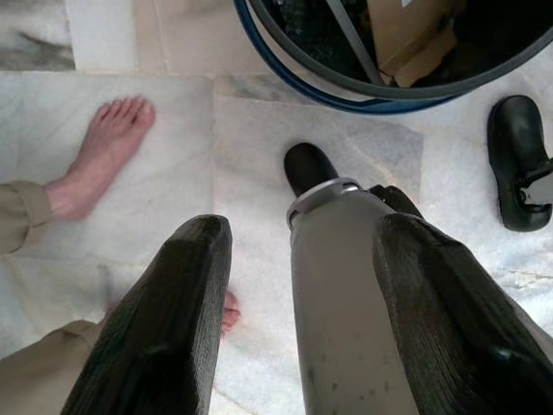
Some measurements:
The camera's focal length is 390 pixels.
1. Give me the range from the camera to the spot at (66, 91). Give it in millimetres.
About 655 mm.
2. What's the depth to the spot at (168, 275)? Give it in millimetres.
About 69 mm.
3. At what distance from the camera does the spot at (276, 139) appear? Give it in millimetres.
About 615 mm.
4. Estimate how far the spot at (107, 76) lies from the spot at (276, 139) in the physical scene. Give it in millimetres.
About 301 mm.
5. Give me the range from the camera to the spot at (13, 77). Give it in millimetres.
About 663 mm.
